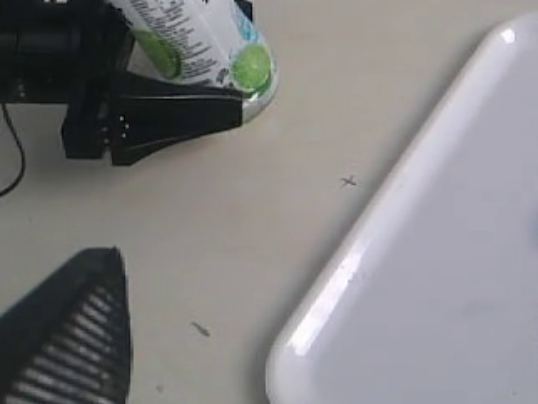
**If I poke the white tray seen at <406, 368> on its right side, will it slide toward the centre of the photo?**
yes

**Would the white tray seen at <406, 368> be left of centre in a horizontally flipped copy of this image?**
yes

